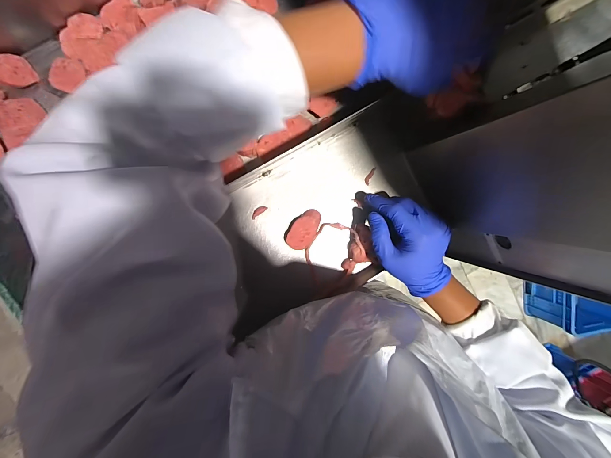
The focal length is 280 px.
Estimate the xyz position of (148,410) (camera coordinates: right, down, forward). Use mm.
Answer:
(-71, 82, 126)

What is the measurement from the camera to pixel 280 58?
182 mm

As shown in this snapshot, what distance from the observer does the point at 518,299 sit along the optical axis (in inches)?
58.60

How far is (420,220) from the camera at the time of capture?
1.037ft

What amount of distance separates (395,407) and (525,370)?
8.00 inches

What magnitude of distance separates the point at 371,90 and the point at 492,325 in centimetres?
32.6

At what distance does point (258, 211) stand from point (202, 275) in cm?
20.7

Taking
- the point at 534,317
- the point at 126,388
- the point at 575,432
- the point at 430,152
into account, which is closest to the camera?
the point at 126,388

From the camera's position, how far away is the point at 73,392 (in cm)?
12.6

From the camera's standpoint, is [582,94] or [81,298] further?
[582,94]

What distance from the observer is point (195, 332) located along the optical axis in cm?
15.9

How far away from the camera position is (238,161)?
34.5 centimetres

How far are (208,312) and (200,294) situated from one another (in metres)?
0.013

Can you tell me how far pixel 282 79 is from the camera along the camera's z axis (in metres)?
0.190

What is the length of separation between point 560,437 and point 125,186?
1.415 feet

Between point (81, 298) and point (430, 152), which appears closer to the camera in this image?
point (81, 298)

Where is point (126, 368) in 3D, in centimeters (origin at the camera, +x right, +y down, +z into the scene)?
(-8.2, 6.4, 12.8)

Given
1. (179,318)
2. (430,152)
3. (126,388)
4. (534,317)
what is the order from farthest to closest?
(534,317)
(430,152)
(179,318)
(126,388)

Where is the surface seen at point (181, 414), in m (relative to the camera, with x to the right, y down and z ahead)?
(-0.060, 0.089, 0.134)

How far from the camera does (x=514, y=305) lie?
4.886ft

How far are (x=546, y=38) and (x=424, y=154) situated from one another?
240 mm

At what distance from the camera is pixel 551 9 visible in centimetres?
38.2

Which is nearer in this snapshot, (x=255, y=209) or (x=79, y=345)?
(x=79, y=345)
